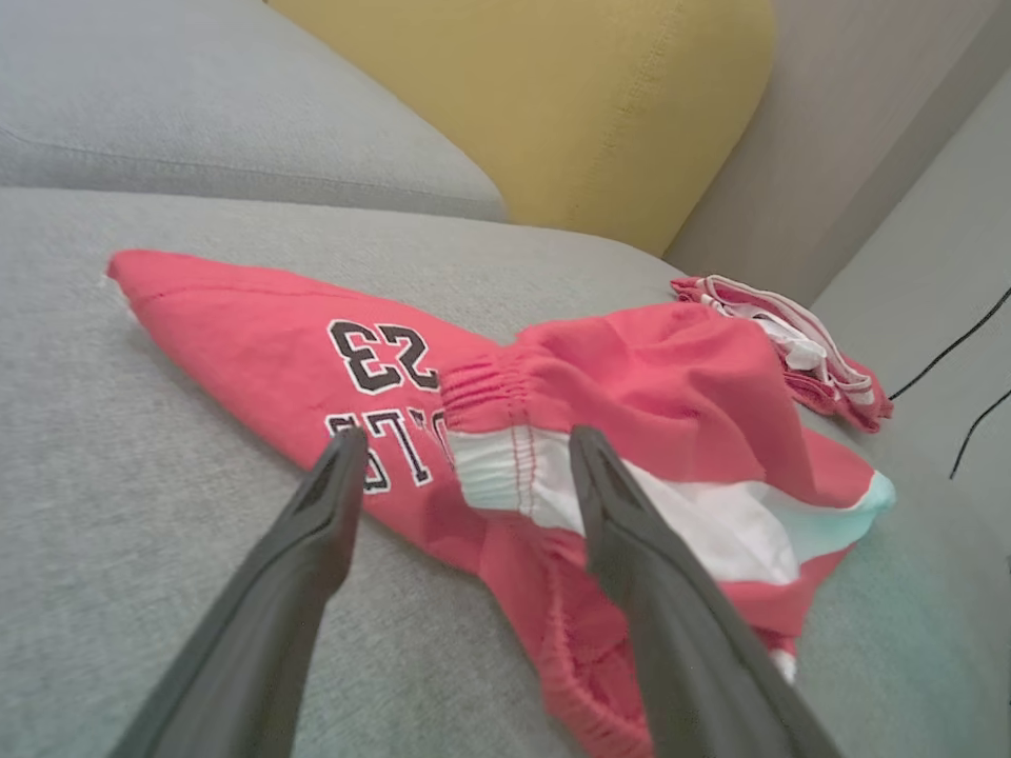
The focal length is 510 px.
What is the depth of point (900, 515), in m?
0.323
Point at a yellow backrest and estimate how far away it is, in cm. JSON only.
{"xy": [593, 93], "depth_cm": 62.1}
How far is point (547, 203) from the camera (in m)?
0.694
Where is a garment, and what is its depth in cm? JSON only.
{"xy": [836, 387], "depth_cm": 37.3}
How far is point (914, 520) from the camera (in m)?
0.326
